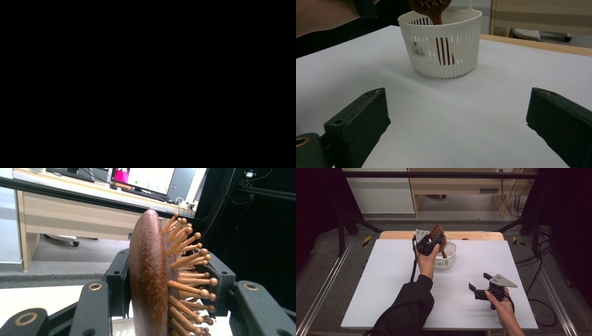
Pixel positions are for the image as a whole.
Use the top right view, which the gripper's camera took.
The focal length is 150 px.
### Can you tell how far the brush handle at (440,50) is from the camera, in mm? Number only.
251

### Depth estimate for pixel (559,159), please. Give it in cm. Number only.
15.3

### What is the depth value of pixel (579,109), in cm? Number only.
6.7

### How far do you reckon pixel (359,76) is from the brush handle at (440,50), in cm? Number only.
19.8

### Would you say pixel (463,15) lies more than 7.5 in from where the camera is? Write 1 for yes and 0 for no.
1

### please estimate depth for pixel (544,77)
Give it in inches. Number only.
10.3

